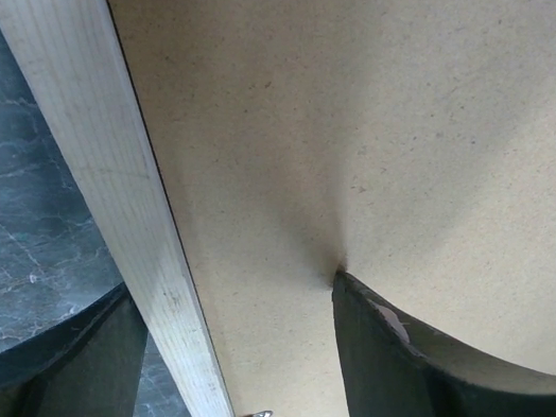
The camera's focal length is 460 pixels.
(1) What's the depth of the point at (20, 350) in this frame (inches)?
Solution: 3.2 in
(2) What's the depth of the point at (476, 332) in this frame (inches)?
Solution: 7.8 in
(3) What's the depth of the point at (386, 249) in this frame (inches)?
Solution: 5.8 in
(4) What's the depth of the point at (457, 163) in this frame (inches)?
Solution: 5.0 in
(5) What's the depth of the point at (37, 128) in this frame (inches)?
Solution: 4.0 in
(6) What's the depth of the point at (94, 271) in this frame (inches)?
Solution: 5.4 in
